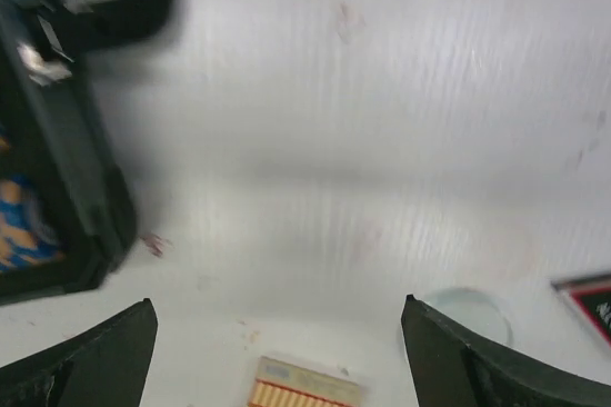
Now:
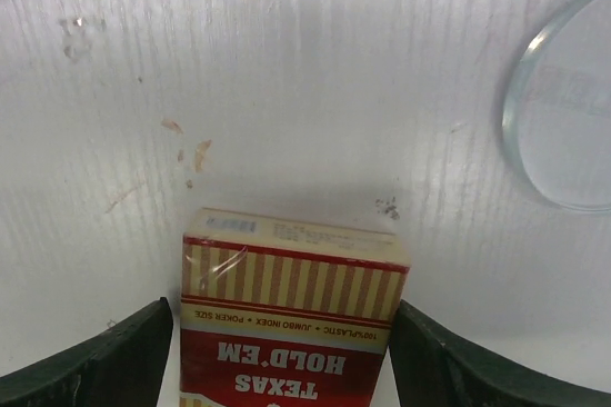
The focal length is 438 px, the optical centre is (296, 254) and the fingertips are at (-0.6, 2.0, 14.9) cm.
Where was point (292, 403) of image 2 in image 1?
out of view
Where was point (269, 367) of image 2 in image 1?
out of view
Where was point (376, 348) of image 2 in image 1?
out of view
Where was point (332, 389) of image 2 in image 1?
out of view
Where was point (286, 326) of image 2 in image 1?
out of view
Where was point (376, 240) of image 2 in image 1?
[345, 390]
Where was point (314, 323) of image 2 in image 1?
out of view
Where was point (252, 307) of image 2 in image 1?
out of view
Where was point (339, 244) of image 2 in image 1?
[328, 390]
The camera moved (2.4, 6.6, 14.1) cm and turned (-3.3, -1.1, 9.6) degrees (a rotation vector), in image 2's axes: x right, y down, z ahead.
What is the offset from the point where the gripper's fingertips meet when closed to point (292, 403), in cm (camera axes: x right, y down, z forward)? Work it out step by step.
Same point in image 1: out of view, so can't triangulate
Estimated depth ≈ 14.7 cm
Right of the camera = (x − centre x) × depth ÷ focal length = (292 − 296) × 14.7 ÷ 438 = -0.1 cm
Down from the camera = (y − centre y) × depth ÷ focal length = (403 − 254) × 14.7 ÷ 438 = 5.0 cm
From the fingertips = (right, down, depth) − fingertips = (-0.1, 5.0, 14.7) − (-0.6, 2.0, 14.9) = (0.5, 3.0, -0.2) cm
Is that point where the fingertips would close? no
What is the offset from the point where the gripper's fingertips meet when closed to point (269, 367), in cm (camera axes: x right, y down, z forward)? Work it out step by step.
Same point in image 1: out of view, so can't triangulate
Estimated depth ≈ 14.1 cm
Right of the camera = (x − centre x) × depth ÷ focal length = (269 − 296) × 14.1 ÷ 438 = -0.9 cm
Down from the camera = (y − centre y) × depth ÷ focal length = (367 − 254) × 14.1 ÷ 438 = 3.6 cm
From the fingertips = (right, down, depth) − fingertips = (-0.9, 3.6, 14.1) − (-0.6, 2.0, 14.9) = (-0.3, 1.6, -0.8) cm
Is that point where the fingertips would close? yes
